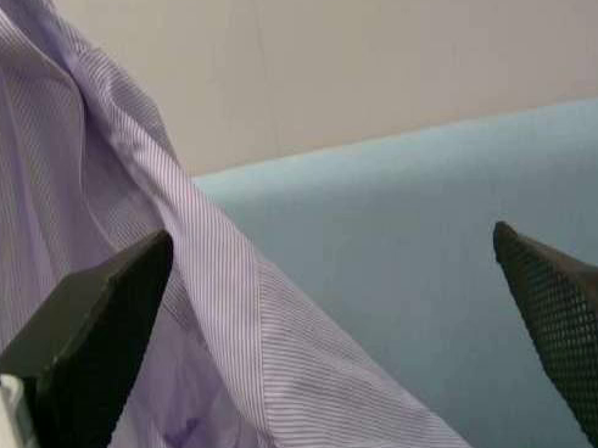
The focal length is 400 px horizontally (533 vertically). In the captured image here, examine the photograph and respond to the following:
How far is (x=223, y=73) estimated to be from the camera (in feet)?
2.236

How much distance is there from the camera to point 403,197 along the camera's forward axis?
572mm

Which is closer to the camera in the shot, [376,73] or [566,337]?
[566,337]

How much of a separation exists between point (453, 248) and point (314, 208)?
20.9 cm

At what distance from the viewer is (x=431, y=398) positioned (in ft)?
1.978

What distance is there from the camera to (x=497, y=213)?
1.714 feet

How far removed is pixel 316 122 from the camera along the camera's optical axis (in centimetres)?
64.4

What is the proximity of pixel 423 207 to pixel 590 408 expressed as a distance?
49.3 cm

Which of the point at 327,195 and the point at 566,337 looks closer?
the point at 566,337

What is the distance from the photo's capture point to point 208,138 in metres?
0.726

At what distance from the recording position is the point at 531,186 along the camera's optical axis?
1.654ft

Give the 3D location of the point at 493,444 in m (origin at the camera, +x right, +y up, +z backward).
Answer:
(0.290, -0.246, -0.574)

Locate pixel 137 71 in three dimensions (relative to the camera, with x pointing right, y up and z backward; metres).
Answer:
(-0.305, 0.215, -0.748)

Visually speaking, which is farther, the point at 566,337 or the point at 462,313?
the point at 462,313

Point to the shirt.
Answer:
(96, 194)

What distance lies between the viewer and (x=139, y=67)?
0.745 meters

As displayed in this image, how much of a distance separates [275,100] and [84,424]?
1.997 ft

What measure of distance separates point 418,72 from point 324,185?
18.2 centimetres
